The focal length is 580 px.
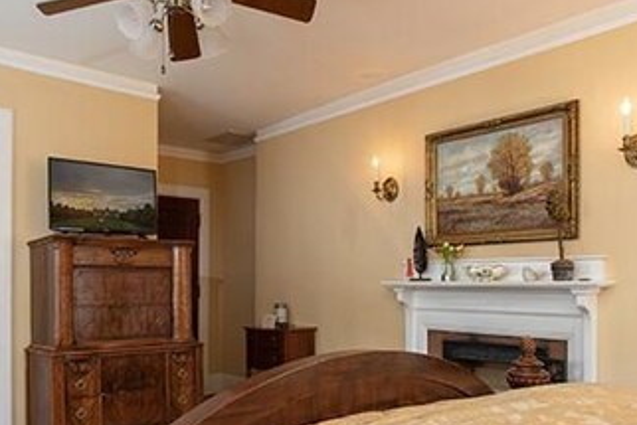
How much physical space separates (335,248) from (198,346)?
159cm

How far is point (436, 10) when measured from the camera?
11.2ft

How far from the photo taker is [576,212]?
3.65 metres

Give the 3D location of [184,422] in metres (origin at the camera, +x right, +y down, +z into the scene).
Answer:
(-0.27, 0.42, 1.10)

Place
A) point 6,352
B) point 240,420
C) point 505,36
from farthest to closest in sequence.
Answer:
point 505,36 → point 6,352 → point 240,420

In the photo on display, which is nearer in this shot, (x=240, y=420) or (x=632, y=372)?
(x=240, y=420)

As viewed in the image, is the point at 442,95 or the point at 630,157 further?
the point at 442,95

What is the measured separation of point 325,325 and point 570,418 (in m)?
3.45

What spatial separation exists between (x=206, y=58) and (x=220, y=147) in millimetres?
2376

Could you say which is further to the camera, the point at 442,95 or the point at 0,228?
the point at 442,95

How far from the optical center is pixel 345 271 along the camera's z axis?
4745 millimetres

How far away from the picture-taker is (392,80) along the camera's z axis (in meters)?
4.46

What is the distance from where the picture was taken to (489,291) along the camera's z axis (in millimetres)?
3871

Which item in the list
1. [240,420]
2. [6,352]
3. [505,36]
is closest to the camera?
[240,420]

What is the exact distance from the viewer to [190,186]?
6103 millimetres

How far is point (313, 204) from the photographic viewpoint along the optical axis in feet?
16.6

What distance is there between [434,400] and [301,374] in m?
0.65

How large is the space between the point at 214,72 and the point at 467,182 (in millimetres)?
1824

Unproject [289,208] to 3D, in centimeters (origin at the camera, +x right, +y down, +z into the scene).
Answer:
(-29, -2, 526)

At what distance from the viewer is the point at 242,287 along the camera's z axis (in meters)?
6.00

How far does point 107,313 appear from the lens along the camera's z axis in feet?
10.9

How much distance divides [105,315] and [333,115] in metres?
2.55

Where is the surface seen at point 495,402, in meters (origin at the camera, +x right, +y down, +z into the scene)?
(0.46, 0.52, 1.63)
